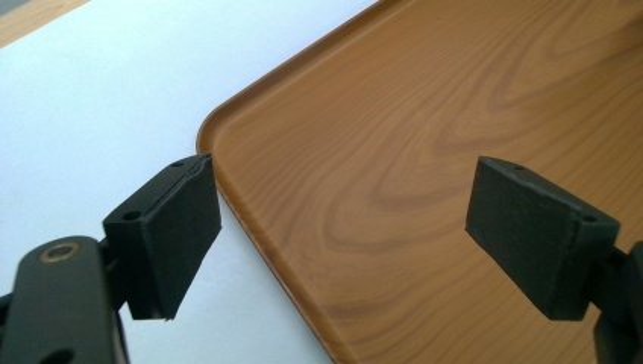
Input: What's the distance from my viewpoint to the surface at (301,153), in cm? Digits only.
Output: 22.6
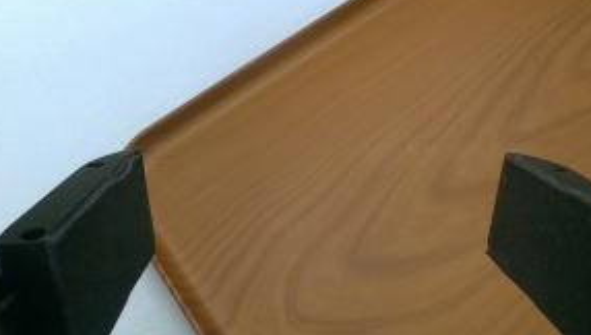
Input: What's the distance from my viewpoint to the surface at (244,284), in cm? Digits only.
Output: 20.8
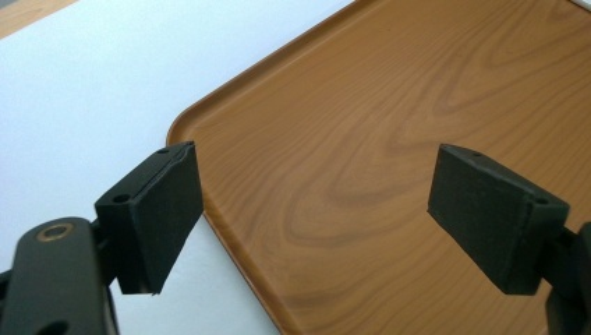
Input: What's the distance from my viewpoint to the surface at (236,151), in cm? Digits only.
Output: 22.8
